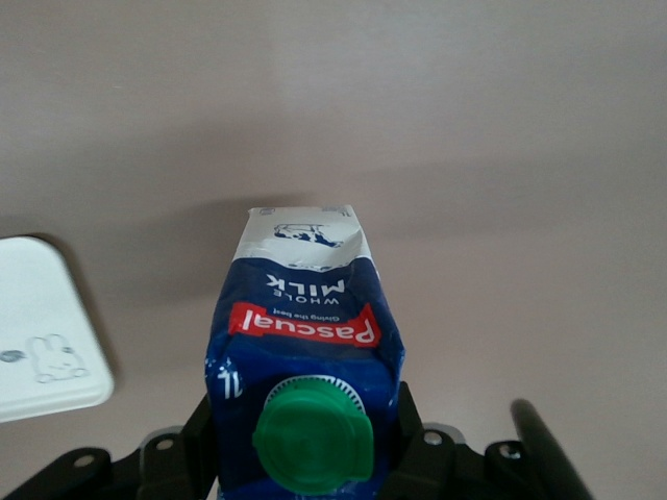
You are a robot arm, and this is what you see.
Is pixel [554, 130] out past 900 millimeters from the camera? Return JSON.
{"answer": false}

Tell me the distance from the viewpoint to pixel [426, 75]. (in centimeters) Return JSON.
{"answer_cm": 39.3}

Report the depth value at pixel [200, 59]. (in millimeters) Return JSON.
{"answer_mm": 371}

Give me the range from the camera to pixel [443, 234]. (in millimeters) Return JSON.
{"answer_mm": 456}

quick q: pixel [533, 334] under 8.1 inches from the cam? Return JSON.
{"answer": false}

